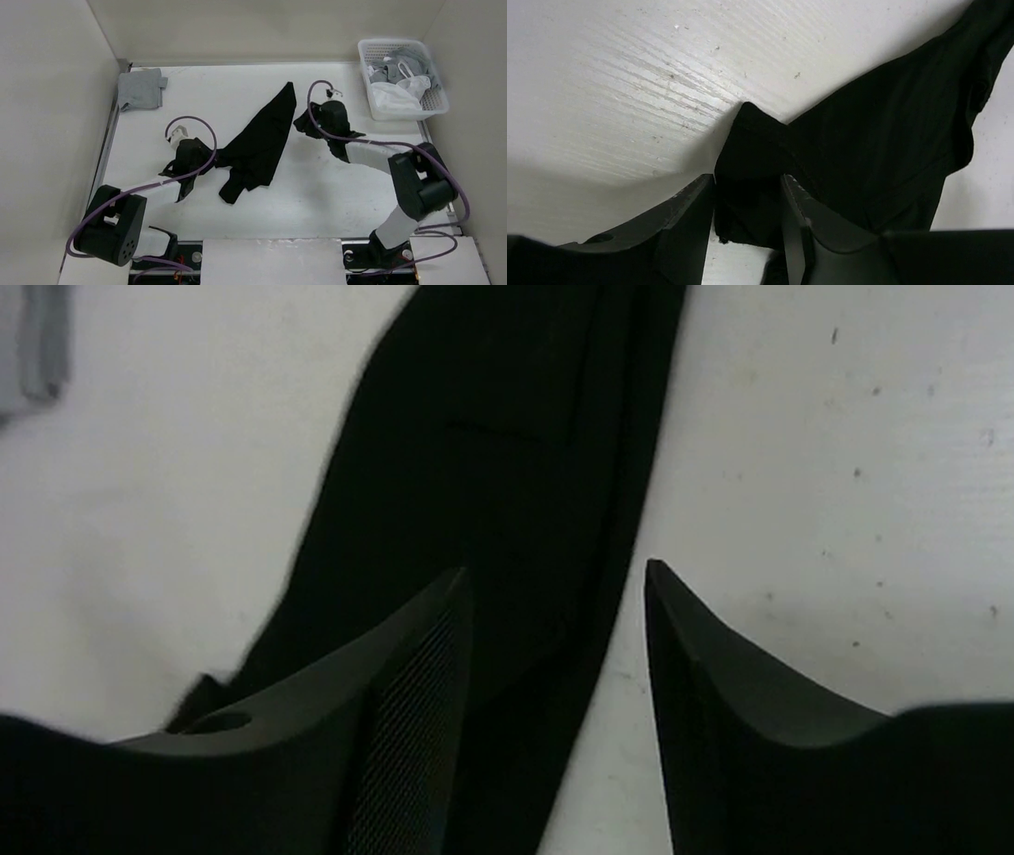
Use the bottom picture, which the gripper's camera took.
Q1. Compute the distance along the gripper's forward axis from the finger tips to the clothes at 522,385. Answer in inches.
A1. 4.4

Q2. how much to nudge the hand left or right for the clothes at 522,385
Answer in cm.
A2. left by 1.5

